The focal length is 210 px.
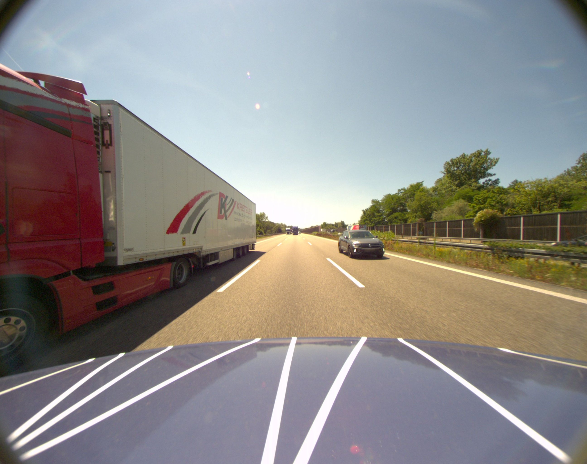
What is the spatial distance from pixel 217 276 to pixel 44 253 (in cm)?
554

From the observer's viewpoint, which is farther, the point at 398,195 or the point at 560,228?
the point at 398,195

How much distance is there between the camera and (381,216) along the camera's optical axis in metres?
72.1

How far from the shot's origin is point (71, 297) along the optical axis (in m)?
3.02

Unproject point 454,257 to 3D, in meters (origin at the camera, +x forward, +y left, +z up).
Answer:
(10.39, -8.04, -1.18)

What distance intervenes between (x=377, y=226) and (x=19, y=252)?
77378 millimetres

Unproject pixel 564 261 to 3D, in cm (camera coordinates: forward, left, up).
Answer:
(635, -830, -84)

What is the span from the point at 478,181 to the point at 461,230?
41.4 metres

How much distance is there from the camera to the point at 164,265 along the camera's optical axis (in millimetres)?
5867

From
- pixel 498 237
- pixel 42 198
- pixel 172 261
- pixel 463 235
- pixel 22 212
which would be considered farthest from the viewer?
pixel 463 235

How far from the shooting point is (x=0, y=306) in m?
2.41

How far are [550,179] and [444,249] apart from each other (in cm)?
3804

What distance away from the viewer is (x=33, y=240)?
2623 mm

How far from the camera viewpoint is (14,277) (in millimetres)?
2435

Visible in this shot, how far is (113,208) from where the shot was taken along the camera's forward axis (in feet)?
12.9

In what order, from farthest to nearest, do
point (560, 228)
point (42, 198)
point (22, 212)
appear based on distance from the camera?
1. point (560, 228)
2. point (42, 198)
3. point (22, 212)

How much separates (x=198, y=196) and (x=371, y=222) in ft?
258

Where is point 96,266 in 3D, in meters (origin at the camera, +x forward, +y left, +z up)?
(3.41, 3.28, -0.53)

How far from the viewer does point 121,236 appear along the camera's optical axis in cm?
390

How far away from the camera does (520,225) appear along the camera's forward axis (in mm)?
26690

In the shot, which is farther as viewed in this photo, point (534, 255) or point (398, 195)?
point (398, 195)

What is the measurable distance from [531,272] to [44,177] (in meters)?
11.6

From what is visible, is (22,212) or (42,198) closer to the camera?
(22,212)
